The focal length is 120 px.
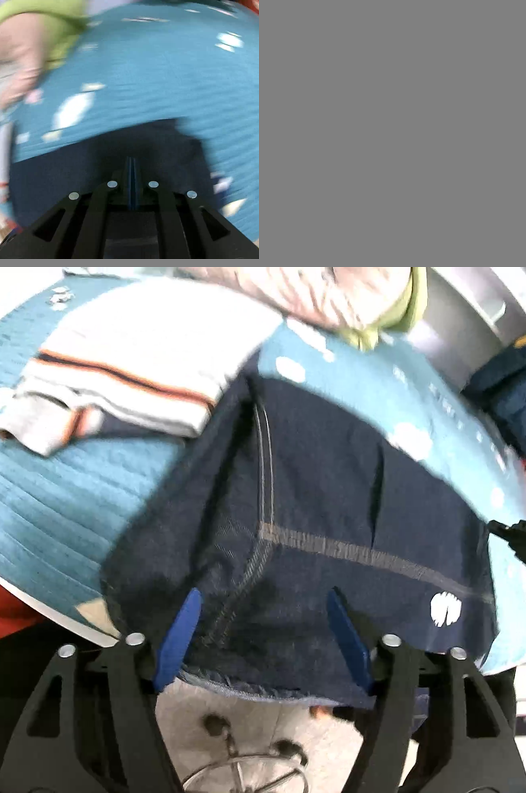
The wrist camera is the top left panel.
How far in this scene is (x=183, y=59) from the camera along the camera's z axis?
210 millimetres

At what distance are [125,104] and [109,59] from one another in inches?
6.23

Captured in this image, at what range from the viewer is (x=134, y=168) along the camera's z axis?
0.104m

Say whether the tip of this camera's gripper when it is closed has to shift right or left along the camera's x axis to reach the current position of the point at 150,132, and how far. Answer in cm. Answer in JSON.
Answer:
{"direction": "right", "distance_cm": 2.8}

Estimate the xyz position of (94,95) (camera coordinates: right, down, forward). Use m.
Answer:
(-0.072, -0.072, 0.243)

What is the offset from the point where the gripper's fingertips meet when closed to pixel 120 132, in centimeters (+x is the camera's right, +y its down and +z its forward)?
(-1.5, -3.3, 6.2)

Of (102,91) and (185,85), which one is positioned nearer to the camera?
(185,85)

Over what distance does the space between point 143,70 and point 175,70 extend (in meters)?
0.064

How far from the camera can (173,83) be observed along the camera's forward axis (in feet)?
0.646

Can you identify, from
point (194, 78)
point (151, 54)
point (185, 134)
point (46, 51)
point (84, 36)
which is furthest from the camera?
point (84, 36)

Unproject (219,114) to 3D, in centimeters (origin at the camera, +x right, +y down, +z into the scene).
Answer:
(14.1, -2.4, 15.5)

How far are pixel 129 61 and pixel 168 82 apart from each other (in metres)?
0.111

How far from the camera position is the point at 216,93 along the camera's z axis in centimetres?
16.6

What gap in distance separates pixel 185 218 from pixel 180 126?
5.37 inches

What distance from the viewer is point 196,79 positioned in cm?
18.7

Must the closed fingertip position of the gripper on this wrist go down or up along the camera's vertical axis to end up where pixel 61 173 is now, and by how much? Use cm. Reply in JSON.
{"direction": "down", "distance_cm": 4.5}

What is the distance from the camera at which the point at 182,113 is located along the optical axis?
0.174m

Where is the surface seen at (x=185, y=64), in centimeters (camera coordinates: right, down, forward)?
(11.2, -13.2, 20.6)

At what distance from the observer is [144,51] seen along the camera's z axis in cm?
25.1

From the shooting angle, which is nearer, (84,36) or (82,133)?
(82,133)

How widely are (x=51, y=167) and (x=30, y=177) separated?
0.100m

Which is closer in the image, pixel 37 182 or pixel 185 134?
pixel 185 134

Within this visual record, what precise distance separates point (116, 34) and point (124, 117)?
0.327 m

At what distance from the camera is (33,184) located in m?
0.208

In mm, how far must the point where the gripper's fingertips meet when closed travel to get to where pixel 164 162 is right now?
46

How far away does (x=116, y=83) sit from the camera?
237mm

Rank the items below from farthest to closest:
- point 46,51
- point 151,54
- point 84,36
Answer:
point 84,36, point 46,51, point 151,54
